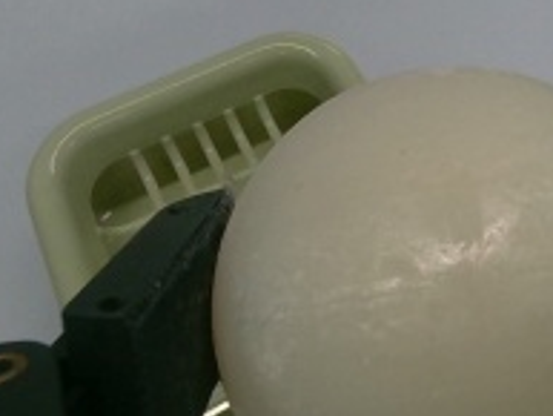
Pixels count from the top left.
Input: Could you tell me how far apart the smooth cream-white egg-shaped ball at pixel (x=462, y=302) and point (x=296, y=391) really are?
a. 42 millimetres
b. 5 millimetres
c. 11 millimetres
d. 21 millimetres
Output: d.
Input: What is the Euclidean distance between point (x=53, y=159) and point (x=293, y=219)?
a. 23 millimetres
b. 48 millimetres
c. 100 millimetres
d. 208 millimetres
Output: c.
Input: is the smooth cream-white egg-shaped ball at pixel (x=462, y=302) nearer to camera compared to point (x=53, y=159)
a. No
b. Yes
Output: b.
Input: In three-dimensional space, how far apart are point (x=474, y=199) and point (x=58, y=47)?
a. 370 millimetres
b. 178 millimetres
c. 41 millimetres
d. 85 millimetres
Output: b.
Input: From where this photo was taken, how far away is point (x=474, y=199)?
a. 69 millimetres
b. 104 millimetres
Output: a.
Input: What distance separates point (x=296, y=391) from the camera?
a. 38 millimetres
b. 71 millimetres
Output: b.
